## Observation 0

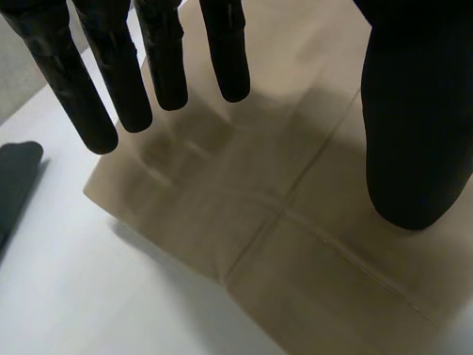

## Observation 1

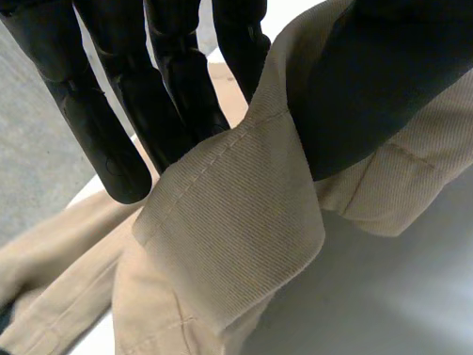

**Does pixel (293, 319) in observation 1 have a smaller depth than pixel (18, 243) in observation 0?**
Yes

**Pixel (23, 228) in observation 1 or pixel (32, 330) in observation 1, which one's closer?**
Pixel (32, 330) in observation 1

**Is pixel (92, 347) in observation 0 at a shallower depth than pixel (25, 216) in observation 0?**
Yes

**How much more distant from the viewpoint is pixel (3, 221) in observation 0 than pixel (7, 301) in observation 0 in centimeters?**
About 4.9 centimeters

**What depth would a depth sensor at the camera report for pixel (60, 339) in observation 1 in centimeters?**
About 29.2 centimeters

